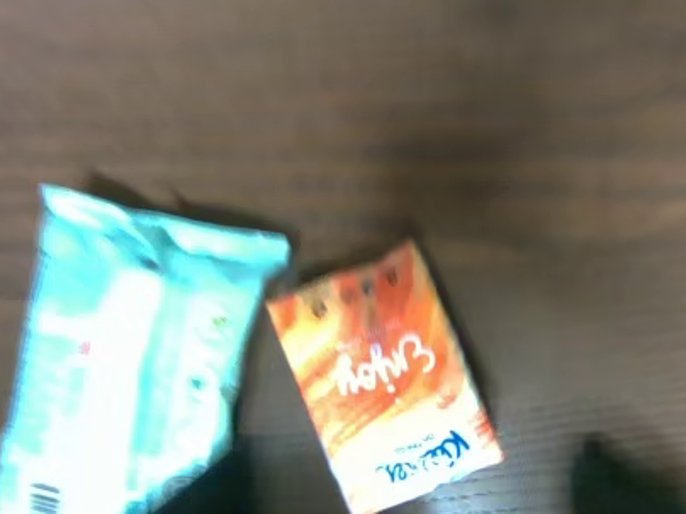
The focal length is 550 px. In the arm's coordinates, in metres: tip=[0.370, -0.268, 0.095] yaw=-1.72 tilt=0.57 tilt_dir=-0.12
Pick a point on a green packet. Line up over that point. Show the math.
Green packet: at (150, 277)
Where the gripper would land: (413, 406)
Offset right in the picture ~ -0.088 m
Offset up in the picture ~ 0.039 m
Picture right, in the arm's axes = (cos(yaw), sin(yaw)) = (cos(-1.72), sin(-1.72)) = (-0.149, -0.989)
Picture up, in the arm's axes = (-sin(yaw), cos(yaw)) = (0.989, -0.149)
Move = offset right * picture right + offset up * picture up = -0.088 * (-0.149, -0.989) + 0.039 * (0.989, -0.149) = (0.052, 0.081) m
Goal = tip + move = (0.370, -0.268) + (0.052, 0.081) = (0.422, -0.187) m
Length of the move = sqrt(0.052**2 + 0.081**2) = 0.096 m
Lined up before the move (within 0.02 m)? 0.096 >= 0.02, so no
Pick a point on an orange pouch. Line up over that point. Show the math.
Orange pouch: at (369, 341)
Where the gripper would land: (413, 406)
Offset right in the picture ~ -0.013 m
Offset up in the picture ~ 0.019 m
Picture right, in the arm's axes = (cos(yaw), sin(yaw)) = (cos(-1.72), sin(-1.72)) = (-0.149, -0.989)
Picture up, in the arm's axes = (-sin(yaw), cos(yaw)) = (0.989, -0.149)
Move = offset right * picture right + offset up * picture up = -0.013 * (-0.149, -0.989) + 0.019 * (0.989, -0.149) = (0.021, 0.010) m
Goal = tip + move = (0.370, -0.268) + (0.021, 0.010) = (0.391, -0.258) m
Length of the move = sqrt(0.021**2 + 0.010**2) = 0.023 m
Lined up before the move (within 0.02 m)? 0.023 >= 0.02, so no
